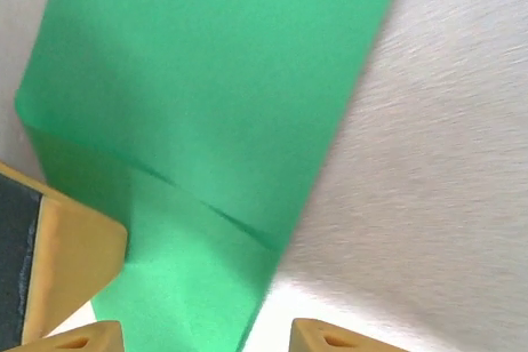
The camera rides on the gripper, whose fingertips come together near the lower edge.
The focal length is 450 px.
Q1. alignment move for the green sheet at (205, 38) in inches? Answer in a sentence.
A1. Move the gripper 0.0 inches to the left and 2.0 inches up.

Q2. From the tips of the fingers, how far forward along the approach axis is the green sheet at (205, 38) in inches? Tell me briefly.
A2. Something like 2.2 inches.

